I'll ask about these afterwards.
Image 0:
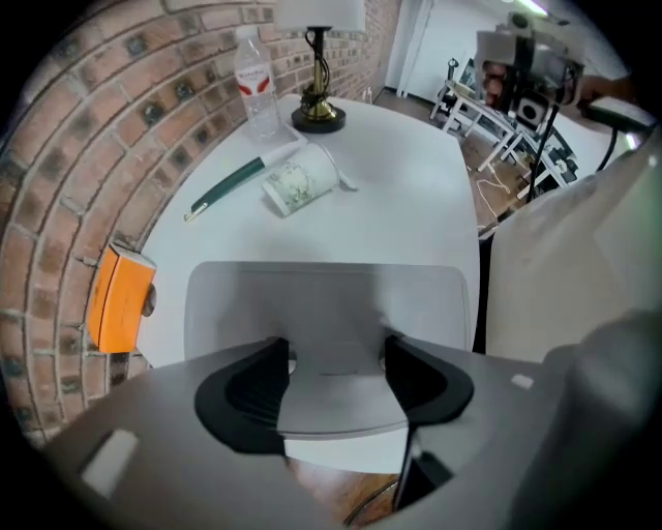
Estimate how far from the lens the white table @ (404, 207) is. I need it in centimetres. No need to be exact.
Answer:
20cm.
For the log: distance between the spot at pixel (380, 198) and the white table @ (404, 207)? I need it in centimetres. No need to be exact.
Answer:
4cm.
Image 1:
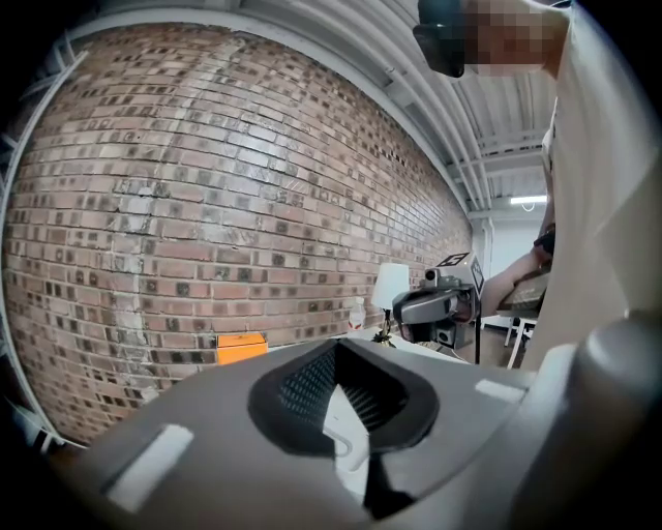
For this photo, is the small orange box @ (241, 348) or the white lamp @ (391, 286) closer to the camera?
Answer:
The small orange box.
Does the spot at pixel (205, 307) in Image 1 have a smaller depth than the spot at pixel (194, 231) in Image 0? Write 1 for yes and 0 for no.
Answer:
0
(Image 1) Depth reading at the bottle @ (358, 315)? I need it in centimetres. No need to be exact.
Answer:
63cm.
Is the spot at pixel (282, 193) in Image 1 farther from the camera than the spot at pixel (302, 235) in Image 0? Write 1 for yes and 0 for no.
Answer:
1
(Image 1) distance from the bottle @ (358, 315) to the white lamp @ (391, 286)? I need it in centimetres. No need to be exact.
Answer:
18cm.
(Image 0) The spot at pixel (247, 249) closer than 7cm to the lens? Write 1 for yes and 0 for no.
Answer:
0
